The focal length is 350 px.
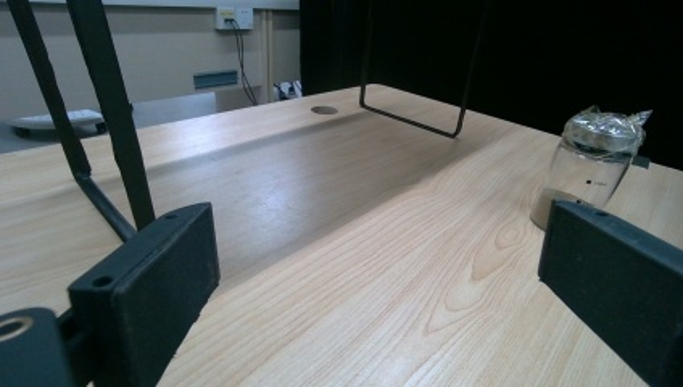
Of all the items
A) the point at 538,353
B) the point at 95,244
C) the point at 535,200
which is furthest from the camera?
the point at 535,200

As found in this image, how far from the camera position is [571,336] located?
0.844 ft

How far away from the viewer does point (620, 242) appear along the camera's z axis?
7.2 centimetres

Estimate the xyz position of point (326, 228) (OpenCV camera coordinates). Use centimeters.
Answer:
(-1.6, 3.4, 35.5)

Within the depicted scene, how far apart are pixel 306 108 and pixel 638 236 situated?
65.8cm

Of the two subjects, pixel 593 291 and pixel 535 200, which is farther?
pixel 535 200

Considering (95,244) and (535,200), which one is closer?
(95,244)

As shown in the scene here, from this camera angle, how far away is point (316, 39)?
5.409ft

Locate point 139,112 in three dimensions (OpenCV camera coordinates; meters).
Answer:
(-1.235, -0.501, 2.125)

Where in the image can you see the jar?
[591,170]

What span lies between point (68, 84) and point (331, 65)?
1057 millimetres

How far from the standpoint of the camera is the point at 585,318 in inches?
3.26

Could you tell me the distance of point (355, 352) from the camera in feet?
0.767

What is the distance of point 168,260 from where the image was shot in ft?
0.232

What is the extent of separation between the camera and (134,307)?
6.0 cm

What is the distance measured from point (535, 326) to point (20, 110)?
5.597 feet

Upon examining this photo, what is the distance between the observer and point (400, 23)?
127.3cm

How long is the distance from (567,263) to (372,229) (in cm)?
27.3
